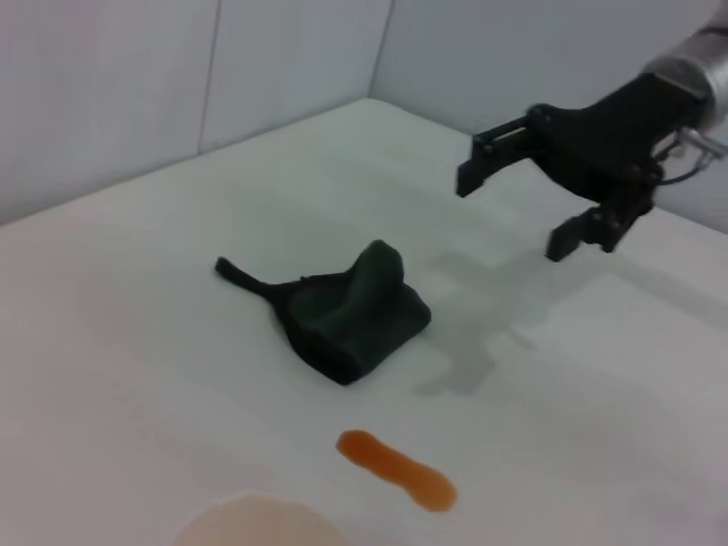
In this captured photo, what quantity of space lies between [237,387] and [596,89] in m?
0.640

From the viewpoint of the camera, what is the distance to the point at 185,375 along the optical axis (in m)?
0.398

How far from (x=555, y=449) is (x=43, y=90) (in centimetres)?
40.4

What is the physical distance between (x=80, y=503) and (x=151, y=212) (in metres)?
0.278

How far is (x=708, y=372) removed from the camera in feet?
1.812

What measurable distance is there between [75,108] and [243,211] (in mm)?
150

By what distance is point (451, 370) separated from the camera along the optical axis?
0.467 m

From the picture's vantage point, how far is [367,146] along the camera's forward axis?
78.9cm

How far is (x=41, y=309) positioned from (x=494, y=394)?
286 mm

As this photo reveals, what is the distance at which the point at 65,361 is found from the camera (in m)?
0.383

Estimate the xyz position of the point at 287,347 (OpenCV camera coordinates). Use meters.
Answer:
(-0.045, 0.046, 0.442)

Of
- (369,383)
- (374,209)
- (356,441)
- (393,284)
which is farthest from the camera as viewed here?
(374,209)

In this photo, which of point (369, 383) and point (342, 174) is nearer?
point (369, 383)

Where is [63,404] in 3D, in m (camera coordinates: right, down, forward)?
(-0.150, 0.066, 0.357)

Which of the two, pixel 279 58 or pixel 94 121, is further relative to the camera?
pixel 279 58

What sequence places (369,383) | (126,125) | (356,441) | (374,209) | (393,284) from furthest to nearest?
(374,209), (126,125), (393,284), (369,383), (356,441)

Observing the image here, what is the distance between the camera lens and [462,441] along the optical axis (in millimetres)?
409

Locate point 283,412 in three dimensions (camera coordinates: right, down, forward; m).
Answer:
(-0.041, 0.077, 0.392)

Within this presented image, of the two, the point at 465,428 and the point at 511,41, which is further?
the point at 511,41

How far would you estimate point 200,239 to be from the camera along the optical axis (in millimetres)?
528

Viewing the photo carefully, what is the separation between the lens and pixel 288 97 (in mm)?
758

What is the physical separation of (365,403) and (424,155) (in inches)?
18.02

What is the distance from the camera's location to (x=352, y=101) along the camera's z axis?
924 millimetres
